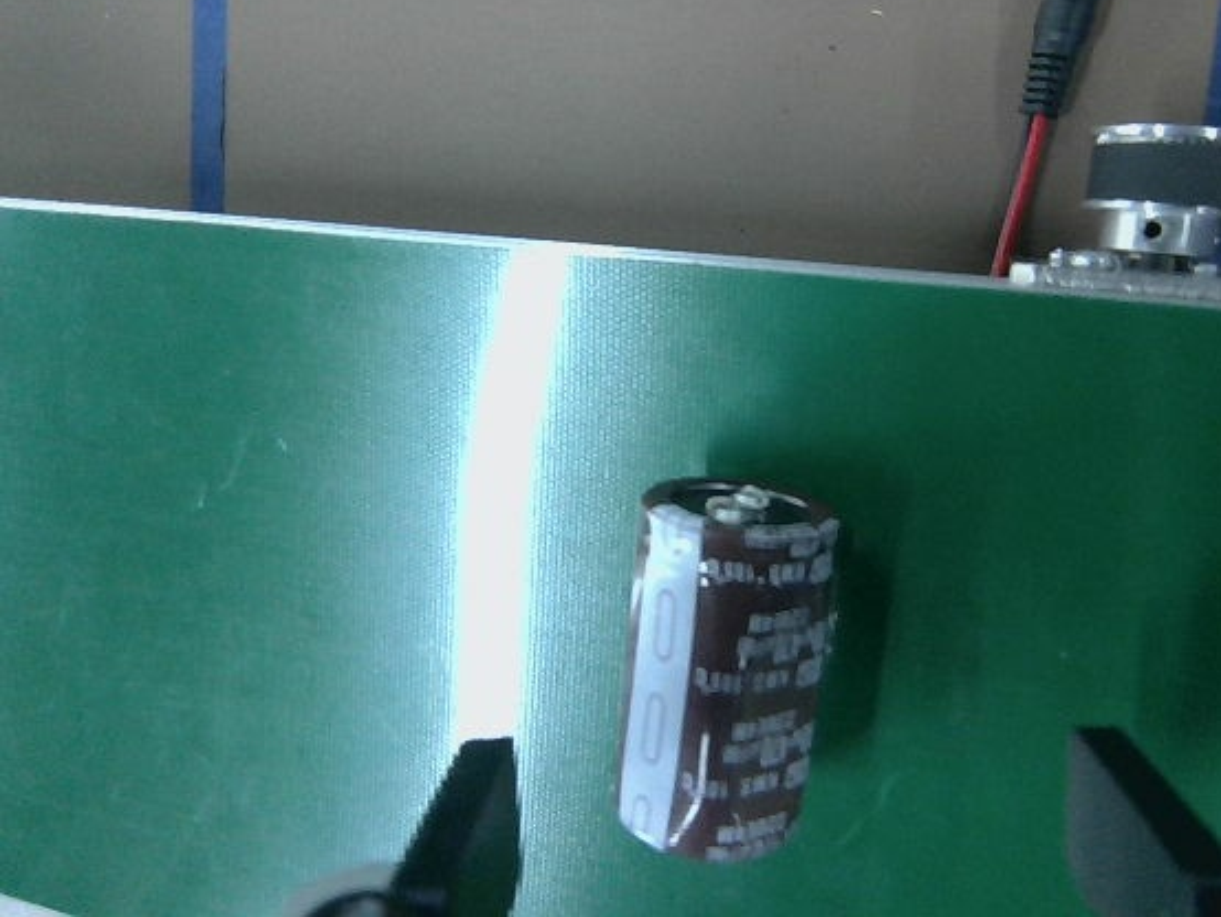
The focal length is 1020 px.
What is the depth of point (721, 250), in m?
0.234
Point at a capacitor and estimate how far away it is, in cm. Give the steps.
Pixel: (732, 591)
Endpoints: (706, 858), (746, 483)
Size in pixels = √((746 − 706)² + (858 − 483)²) = 377 px
Physical size ≈ 5.5 cm
Depth = focal length × physical size ÷ size in pixels = 1020 × 5.5 ÷ 377 = 14.9 cm
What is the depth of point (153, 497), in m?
0.202
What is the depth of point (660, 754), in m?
0.149
